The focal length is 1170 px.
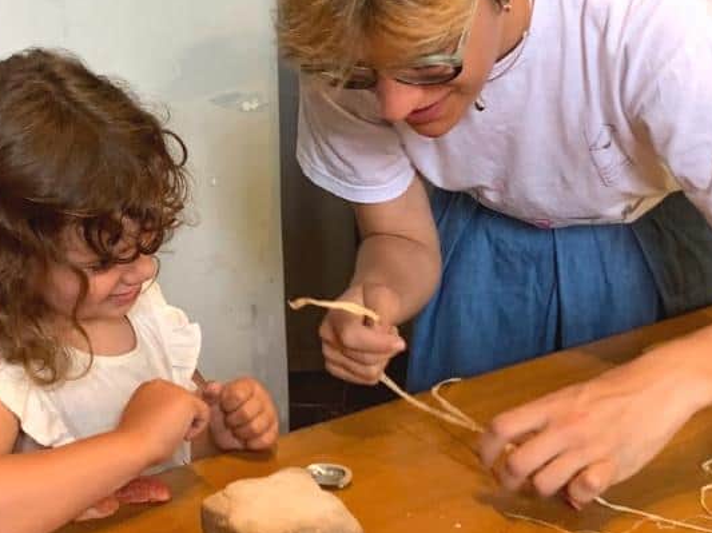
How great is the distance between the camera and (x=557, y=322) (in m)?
1.47

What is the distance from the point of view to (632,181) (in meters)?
1.29

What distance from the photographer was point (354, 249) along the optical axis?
107 inches

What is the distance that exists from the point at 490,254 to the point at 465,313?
8 cm

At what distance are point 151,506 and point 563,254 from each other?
632 mm

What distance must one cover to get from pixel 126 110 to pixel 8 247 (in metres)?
0.18

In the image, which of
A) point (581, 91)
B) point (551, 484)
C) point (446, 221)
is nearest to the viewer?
point (551, 484)

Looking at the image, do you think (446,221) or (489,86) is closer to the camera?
(489,86)

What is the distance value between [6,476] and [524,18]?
0.66 metres

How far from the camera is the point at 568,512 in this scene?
0.99 meters

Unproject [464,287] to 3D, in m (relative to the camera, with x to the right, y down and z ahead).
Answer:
(0.14, 0.03, 1.48)

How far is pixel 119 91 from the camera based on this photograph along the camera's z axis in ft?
3.91

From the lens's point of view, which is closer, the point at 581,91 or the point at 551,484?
the point at 551,484

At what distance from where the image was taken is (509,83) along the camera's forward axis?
124 cm

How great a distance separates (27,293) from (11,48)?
0.73 metres

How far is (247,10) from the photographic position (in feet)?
6.36

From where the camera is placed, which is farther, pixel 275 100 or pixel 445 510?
pixel 275 100

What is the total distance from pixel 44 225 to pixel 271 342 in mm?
1094

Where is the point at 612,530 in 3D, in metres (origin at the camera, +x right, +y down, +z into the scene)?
(0.21, 0.22, 0.96)

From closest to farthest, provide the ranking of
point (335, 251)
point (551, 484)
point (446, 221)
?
1. point (551, 484)
2. point (446, 221)
3. point (335, 251)

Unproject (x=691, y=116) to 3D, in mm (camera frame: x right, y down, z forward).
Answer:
(309, -138, 1078)

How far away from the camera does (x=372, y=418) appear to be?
116 centimetres

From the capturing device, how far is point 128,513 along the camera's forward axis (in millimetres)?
991
